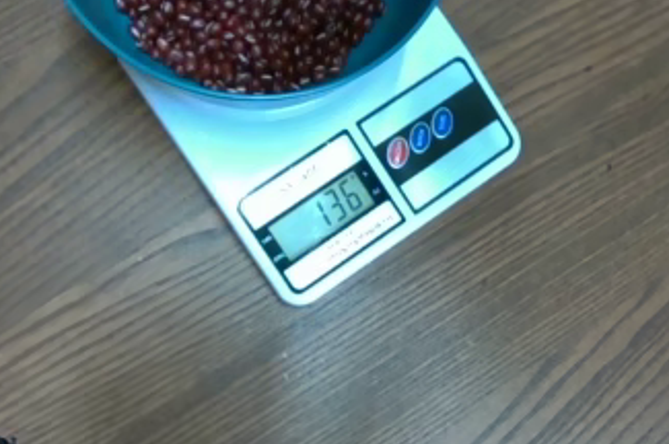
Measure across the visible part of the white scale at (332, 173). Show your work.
Actual size ≈ 15.1 cm
Edge pixels: (211, 192), (454, 30)
Size in pixels = √((454 − 211)² + (192 − 30)²) = 292 px
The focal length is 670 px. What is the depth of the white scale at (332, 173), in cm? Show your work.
Distance from the camera = focal length × actual size ÷ size in pixels = 670 × 15.1 ÷ 292 = 34.6 cm
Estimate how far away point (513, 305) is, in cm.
36.0
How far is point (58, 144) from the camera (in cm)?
33.7
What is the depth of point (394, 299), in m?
0.35
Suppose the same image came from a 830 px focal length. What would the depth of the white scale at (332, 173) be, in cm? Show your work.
Distance from the camera = focal length × actual size ÷ size in pixels = 830 × 15.1 ÷ 292 = 42.9 cm
